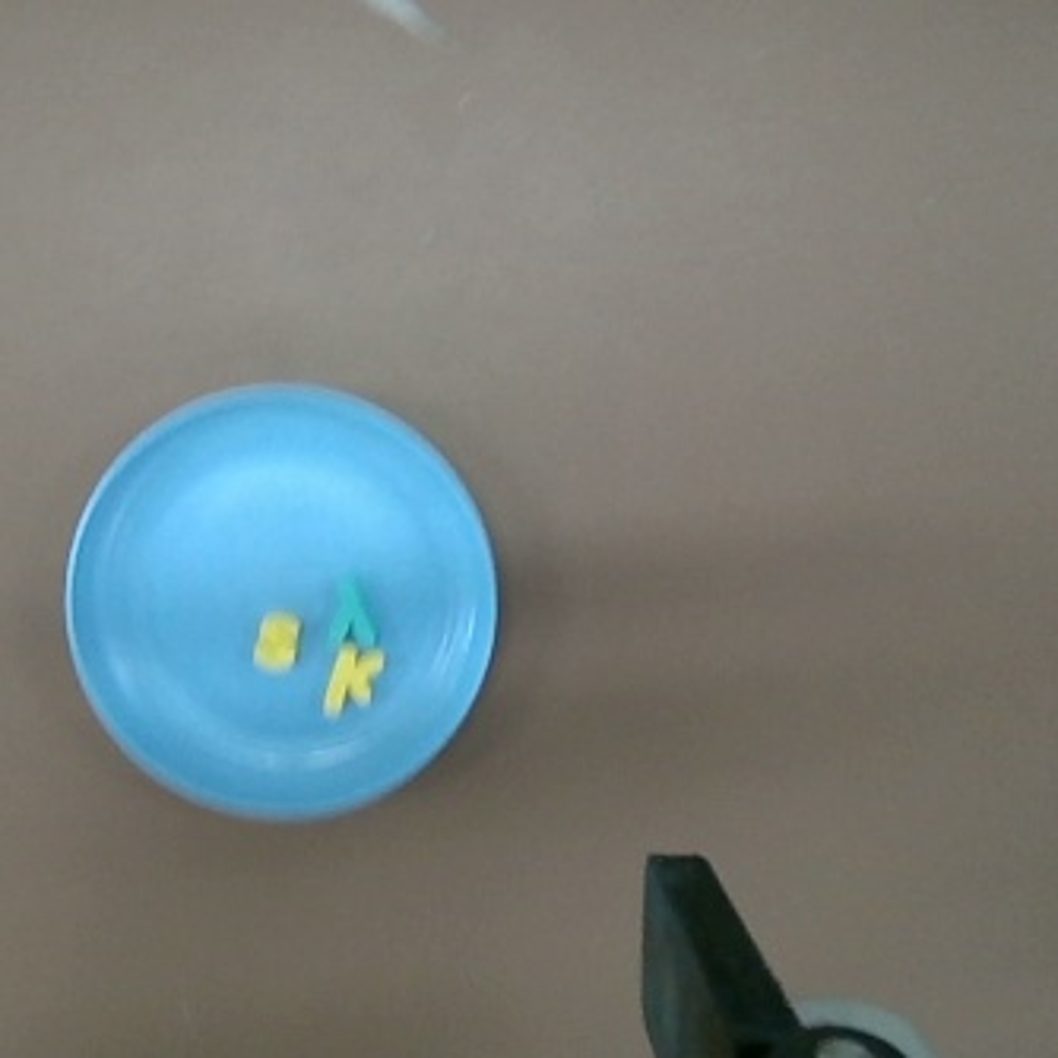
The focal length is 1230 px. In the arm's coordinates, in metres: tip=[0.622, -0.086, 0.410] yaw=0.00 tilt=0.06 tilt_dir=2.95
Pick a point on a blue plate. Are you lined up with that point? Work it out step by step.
Blue plate: pixel (274, 498)
Going straight down, the gripper lands at: (393, 486)
Offset right in the picture ≈ -0.057 m
Offset up in the picture ≈ -0.006 m
Picture right, in the arm's axes = (cos(yaw), sin(yaw)) = (cos(0.00), sin(0.00)) = (1.000, 0.000)
Picture up, in the arm's axes = (-sin(yaw), cos(yaw)) = (0.000, 1.000)
Move = offset right * picture right + offset up * picture up = -0.057 * (1.000, 0.000) + (-0.006) * (0.000, 1.000) = (-0.057, -0.006) m
Goal = tip + move = (0.622, -0.086) + (-0.057, -0.006) = (0.565, -0.092) m
Length of the move = sqrt((-0.057)^2 + (-0.006)^2) = 0.057 m
Lined up (within 0.02 m)? 0.057 >= 0.02, so no
